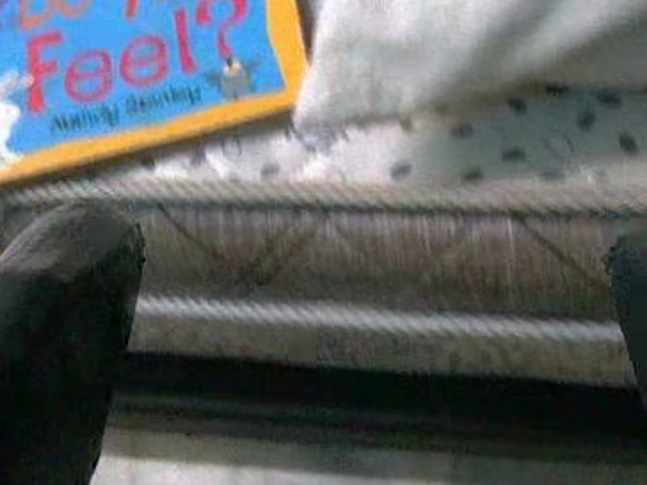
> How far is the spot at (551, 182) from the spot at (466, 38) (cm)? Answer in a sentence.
In the real scene, the spot at (551, 182) and the spot at (466, 38) are separated by 7.2 cm, point to point.
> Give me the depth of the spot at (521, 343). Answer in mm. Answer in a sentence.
The distance from the camera to the spot at (521, 343) is 322 mm.
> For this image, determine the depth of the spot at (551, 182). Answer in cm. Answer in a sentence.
Measured from the camera, the spot at (551, 182) is 26.5 cm away.
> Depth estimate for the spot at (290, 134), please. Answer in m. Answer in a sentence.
From where the picture was taken, the spot at (290, 134) is about 0.303 m away.
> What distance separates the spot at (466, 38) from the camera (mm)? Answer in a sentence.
The spot at (466, 38) sits 219 mm from the camera.
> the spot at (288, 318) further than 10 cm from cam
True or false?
True
